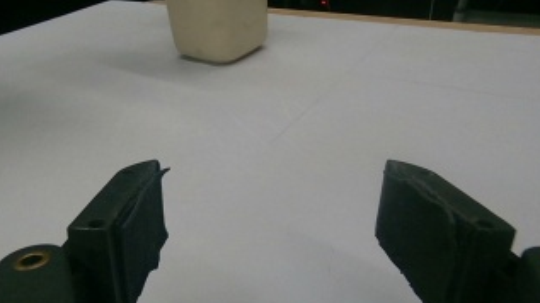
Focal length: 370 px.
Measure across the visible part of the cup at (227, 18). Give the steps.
Actual size ≈ 9.5 cm
Edges: (169, 18), (266, 18)
Size in the image = 266 - 169 = 97 px
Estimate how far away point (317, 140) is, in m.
0.24
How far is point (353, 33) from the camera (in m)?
0.41
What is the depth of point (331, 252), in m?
0.17
